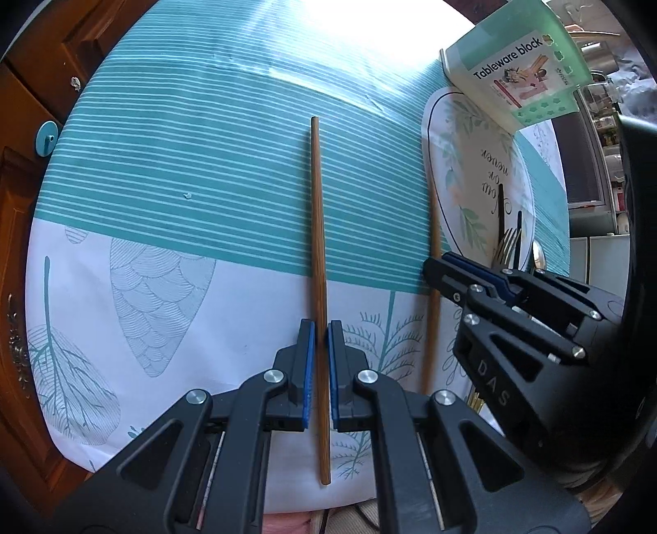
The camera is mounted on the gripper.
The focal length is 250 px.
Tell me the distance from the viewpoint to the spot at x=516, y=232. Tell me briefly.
It's 20.0 centimeters away.

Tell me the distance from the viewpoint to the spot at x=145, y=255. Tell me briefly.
It's 10.1 centimeters away.

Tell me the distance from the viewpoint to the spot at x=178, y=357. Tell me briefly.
It's 10.5 centimeters away.

